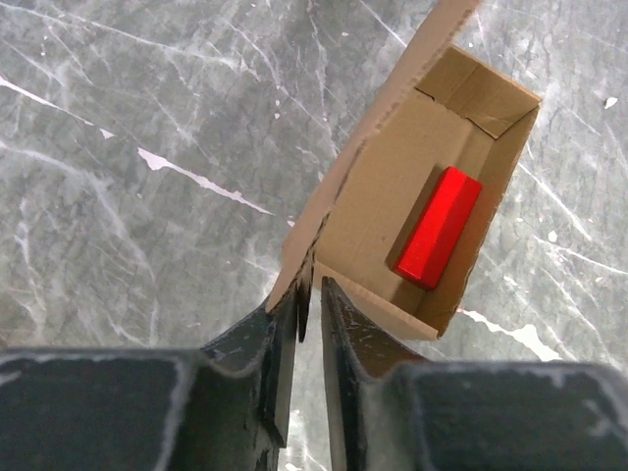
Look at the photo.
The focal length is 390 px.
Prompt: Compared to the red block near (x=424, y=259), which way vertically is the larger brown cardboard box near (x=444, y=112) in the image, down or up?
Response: up

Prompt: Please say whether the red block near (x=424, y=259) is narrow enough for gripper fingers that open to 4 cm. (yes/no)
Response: Yes

